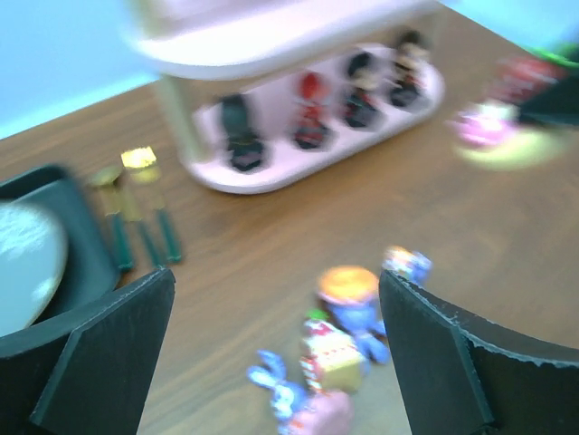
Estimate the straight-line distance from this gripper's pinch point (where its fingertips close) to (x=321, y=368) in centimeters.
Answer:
17.5

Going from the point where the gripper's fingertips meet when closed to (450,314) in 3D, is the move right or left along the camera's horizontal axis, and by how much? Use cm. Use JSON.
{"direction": "right", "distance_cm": 5.0}

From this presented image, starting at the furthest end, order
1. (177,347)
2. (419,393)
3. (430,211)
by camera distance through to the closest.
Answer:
(430,211) > (177,347) > (419,393)

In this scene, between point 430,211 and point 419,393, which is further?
point 430,211

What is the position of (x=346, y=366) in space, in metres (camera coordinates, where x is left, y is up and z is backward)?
(-0.043, -0.121, -0.292)

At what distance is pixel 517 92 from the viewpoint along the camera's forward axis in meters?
0.202

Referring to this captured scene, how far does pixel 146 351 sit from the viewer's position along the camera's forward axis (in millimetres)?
119

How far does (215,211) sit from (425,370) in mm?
379

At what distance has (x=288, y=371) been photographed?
1.119ft

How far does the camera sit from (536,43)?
0.636 metres

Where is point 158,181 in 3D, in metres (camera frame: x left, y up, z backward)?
(0.186, 0.053, -0.478)

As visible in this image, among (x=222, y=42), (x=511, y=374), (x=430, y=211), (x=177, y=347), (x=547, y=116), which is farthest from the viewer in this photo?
(x=430, y=211)

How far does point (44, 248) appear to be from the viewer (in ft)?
1.337

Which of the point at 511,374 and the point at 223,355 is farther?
the point at 223,355

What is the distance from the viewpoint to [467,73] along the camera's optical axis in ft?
1.902

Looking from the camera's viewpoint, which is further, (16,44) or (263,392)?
(16,44)

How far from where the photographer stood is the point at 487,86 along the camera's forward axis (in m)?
0.560

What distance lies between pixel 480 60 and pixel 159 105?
546mm

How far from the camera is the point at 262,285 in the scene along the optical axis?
390 mm

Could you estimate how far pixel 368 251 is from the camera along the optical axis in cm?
40.8

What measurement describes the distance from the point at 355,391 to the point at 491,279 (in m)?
0.193

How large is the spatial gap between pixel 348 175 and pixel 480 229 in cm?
17.5

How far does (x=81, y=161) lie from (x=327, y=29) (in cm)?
39.7

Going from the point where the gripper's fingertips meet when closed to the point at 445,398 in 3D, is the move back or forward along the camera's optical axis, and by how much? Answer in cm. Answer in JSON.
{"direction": "back", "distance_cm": 6.2}

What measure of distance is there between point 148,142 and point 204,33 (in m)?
0.251

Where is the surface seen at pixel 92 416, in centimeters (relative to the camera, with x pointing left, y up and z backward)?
(5.1, -4.9, -8.8)

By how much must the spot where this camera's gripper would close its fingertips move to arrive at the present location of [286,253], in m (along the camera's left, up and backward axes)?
(0.002, -0.014, -0.263)
